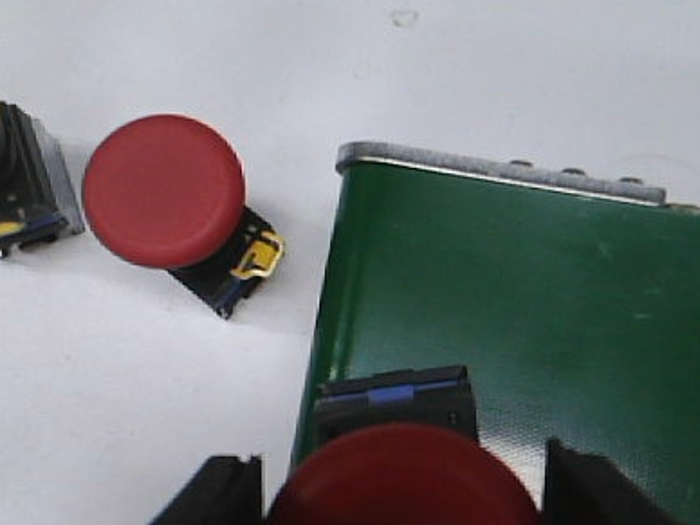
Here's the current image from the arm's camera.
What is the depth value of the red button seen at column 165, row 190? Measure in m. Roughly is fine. Estimated at 0.21 metres.
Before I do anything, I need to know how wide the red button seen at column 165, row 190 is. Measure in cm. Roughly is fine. Around 4 centimetres across.
